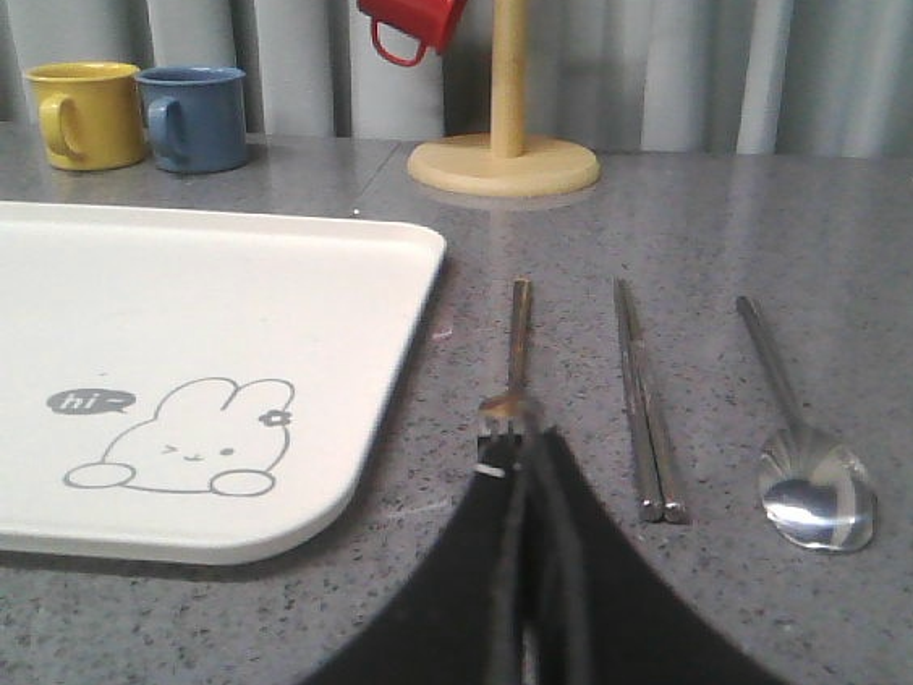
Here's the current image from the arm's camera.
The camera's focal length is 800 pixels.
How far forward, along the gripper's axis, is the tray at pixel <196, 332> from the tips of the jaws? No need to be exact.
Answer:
22 cm
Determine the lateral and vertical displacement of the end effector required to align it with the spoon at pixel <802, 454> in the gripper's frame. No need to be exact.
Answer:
right: 10 cm, down: 9 cm
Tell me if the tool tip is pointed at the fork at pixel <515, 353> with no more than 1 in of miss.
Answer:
no
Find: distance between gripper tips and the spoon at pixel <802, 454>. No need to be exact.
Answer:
19 cm
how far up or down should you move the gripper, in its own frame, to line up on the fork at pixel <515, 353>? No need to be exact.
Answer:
down: 8 cm
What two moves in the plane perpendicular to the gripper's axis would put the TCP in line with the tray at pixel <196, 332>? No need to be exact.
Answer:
left: 14 cm, down: 7 cm
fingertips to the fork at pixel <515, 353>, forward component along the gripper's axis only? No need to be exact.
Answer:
21 cm
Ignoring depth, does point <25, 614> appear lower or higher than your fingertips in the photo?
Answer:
lower
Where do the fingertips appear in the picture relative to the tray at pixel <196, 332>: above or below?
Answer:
below
